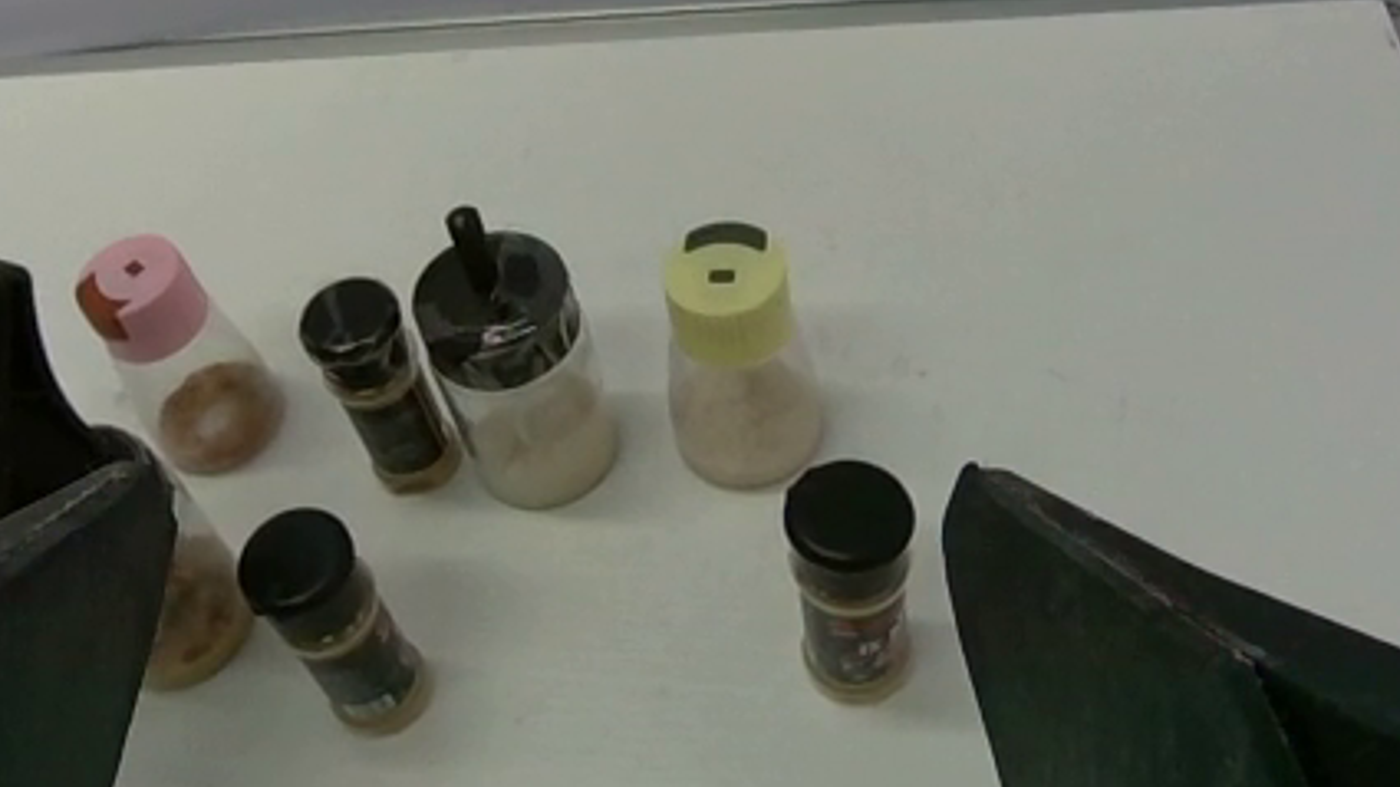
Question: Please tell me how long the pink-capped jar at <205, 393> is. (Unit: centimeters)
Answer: 11.7

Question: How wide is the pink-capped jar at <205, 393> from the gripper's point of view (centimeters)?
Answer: 5.2

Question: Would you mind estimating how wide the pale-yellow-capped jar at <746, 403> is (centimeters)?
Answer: 5.2

